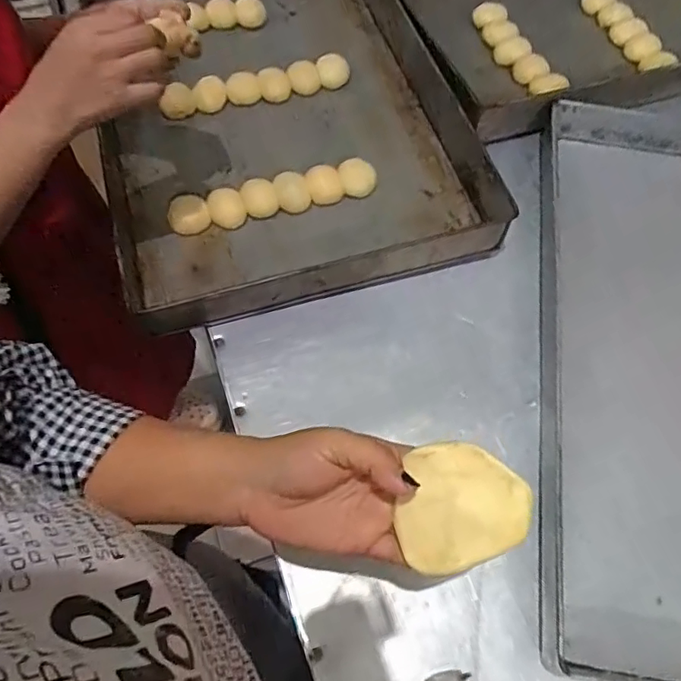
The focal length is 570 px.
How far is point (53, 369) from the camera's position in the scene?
406mm

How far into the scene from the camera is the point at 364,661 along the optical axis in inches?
18.44

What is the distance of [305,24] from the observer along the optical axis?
85.8 centimetres

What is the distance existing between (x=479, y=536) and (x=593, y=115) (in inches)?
23.71

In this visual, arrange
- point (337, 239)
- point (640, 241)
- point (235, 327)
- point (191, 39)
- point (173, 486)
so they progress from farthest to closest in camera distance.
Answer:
point (640, 241)
point (337, 239)
point (235, 327)
point (191, 39)
point (173, 486)

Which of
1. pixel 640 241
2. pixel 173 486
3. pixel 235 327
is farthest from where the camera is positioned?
pixel 640 241

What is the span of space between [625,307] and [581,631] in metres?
0.481

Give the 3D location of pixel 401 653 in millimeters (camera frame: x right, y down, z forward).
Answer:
(51, 260, 471)

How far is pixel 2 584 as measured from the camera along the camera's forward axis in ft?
0.657

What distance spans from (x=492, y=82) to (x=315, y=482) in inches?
27.74

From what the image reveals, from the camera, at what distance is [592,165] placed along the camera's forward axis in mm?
754

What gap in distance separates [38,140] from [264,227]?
10.10 inches

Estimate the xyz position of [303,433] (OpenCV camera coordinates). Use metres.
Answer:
(-0.023, 0.057, 0.349)

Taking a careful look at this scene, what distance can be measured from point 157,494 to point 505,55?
30.73 inches

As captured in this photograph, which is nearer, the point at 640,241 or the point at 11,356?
the point at 11,356

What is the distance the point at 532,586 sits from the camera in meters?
0.494

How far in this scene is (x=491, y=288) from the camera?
624 millimetres

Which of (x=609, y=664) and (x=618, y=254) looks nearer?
(x=609, y=664)

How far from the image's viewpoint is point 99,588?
0.766 ft

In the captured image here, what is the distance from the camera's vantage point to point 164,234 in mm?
653

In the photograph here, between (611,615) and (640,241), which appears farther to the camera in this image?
(640,241)

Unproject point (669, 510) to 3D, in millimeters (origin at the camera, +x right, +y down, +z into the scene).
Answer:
(336, 173, 580)

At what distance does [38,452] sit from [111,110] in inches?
11.31
